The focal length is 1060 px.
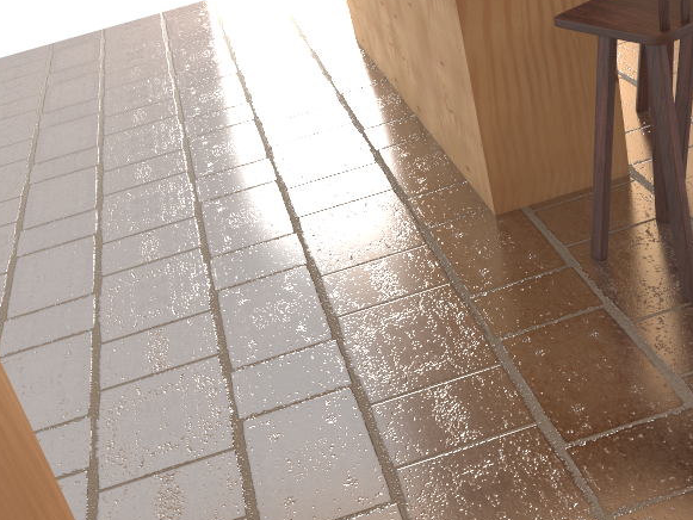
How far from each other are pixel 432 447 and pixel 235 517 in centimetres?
56

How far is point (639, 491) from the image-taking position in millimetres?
2586

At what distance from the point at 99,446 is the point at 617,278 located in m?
1.71

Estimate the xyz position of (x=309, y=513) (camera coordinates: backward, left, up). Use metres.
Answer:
(-2.79, 0.10, -0.66)

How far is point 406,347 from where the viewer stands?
10.9ft

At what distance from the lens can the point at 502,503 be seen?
266 cm

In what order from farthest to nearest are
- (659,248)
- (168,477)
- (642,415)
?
(659,248)
(168,477)
(642,415)

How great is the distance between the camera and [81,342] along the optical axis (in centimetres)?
382

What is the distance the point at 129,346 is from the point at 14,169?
2189 mm

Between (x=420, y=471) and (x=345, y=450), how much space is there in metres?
0.25

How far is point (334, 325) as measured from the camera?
139 inches

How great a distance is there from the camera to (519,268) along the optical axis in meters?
3.58

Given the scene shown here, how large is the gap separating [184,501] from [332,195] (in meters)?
1.77

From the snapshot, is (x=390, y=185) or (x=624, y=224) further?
(x=390, y=185)

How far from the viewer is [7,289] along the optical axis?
4.33 metres

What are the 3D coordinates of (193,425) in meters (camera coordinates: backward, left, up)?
(-3.24, 0.46, -0.50)

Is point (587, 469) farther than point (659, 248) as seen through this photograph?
No

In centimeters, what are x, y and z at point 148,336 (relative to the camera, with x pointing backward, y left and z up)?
(-375, 70, -27)

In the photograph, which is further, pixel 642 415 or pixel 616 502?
pixel 642 415

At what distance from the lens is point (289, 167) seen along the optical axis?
474 centimetres

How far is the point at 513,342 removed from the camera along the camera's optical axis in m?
3.22

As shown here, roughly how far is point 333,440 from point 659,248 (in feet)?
4.23

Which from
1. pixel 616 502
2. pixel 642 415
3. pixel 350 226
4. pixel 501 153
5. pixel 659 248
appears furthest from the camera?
pixel 350 226
